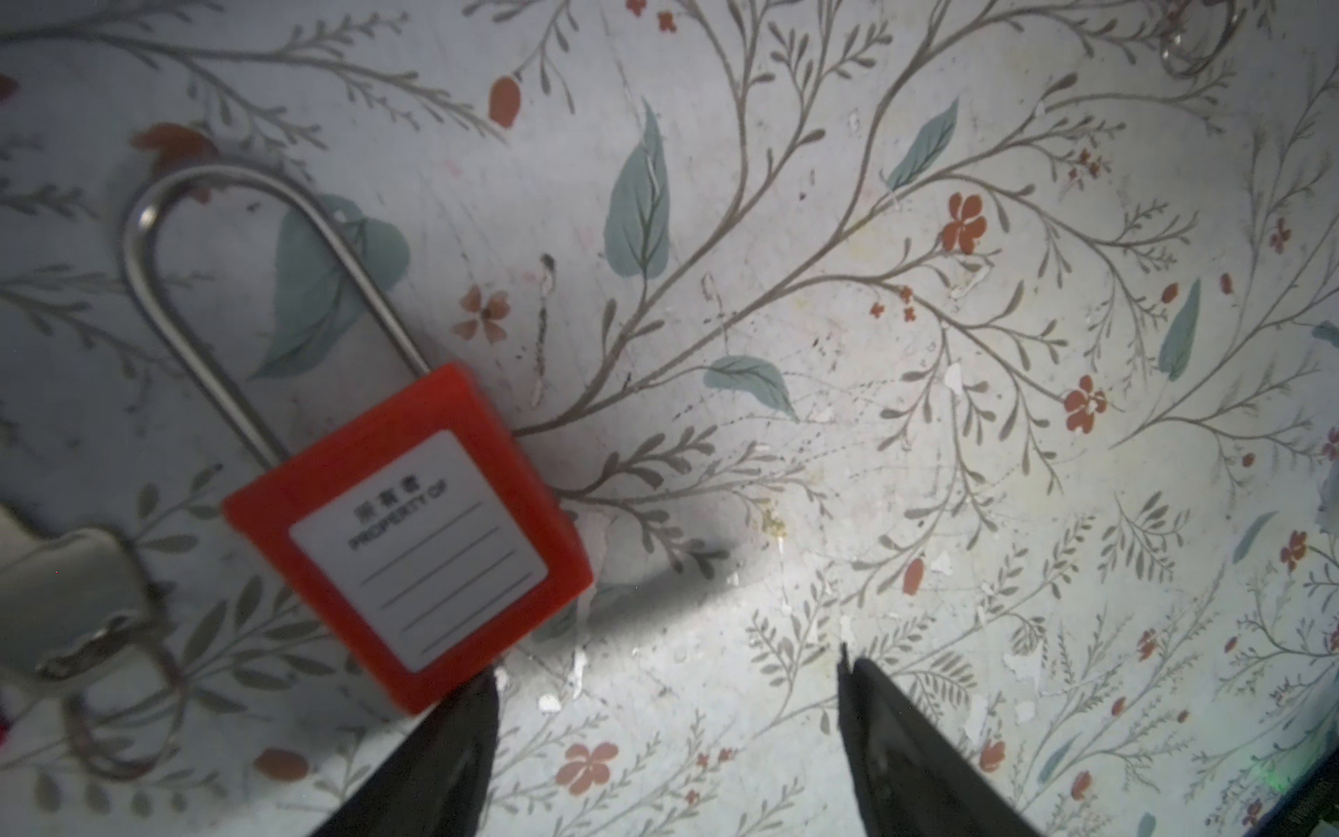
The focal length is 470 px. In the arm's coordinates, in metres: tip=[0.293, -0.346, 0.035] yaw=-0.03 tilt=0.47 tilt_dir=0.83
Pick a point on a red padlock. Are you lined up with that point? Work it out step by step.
Red padlock: pixel (427, 536)
Where the gripper would land: (638, 634)
Error right in the image: about -0.041 m
Error up in the image: about 0.034 m
Image right, in the arm's axes = (cos(yaw), sin(yaw)) = (cos(-0.03), sin(-0.03)) = (1.000, -0.030)
Image up, in the arm's axes = (-sin(yaw), cos(yaw)) = (0.030, 1.000)
Move = error right * image right + error up * image up = -0.041 * (1.000, -0.030) + 0.034 * (0.030, 1.000) = (-0.040, 0.035) m
New position = tip + move = (0.293, -0.346) + (-0.040, 0.035) = (0.253, -0.311) m
Length of the move = sqrt((-0.040)^2 + 0.035^2) = 0.053 m
Lined up (within 0.02 m)? 0.053 >= 0.02, so no
